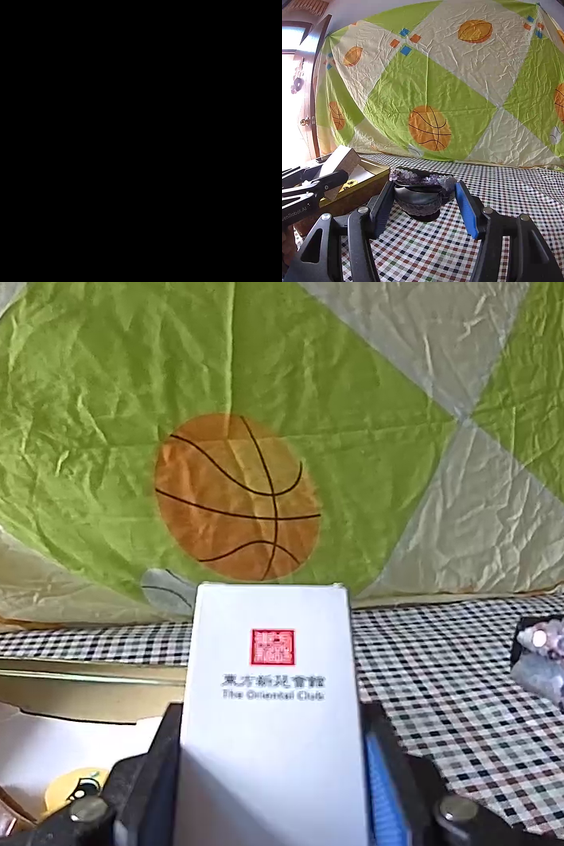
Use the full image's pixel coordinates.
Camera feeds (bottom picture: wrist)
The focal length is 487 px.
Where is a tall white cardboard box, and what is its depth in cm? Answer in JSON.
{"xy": [272, 742], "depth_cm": 10.1}
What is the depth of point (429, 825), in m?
0.07
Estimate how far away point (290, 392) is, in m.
0.42
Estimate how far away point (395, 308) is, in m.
0.41
